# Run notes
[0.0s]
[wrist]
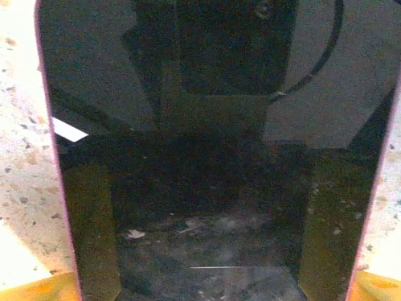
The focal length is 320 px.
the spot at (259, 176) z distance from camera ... 0.079 m
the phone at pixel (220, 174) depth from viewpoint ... 0.079 m
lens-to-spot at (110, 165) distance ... 0.079 m
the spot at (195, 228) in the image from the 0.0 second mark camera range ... 0.084 m
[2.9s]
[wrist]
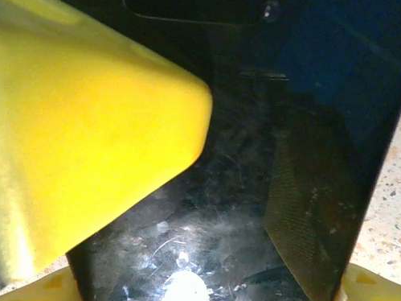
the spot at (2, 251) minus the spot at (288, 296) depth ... -0.049 m
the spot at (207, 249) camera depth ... 0.086 m
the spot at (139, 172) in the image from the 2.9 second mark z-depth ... 0.053 m
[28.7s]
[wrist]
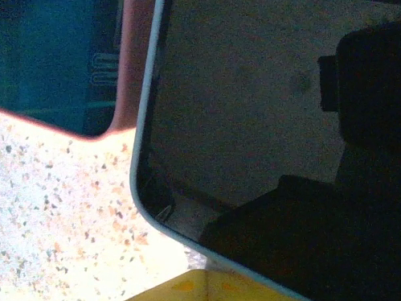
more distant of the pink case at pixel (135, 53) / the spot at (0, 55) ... the spot at (0, 55)
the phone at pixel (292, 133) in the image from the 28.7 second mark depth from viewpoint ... 0.074 m
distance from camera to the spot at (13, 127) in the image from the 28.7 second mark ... 0.123 m
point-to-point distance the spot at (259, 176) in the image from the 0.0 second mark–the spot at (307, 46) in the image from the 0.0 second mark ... 0.032 m
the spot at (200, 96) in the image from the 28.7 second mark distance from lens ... 0.084 m
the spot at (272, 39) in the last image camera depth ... 0.073 m
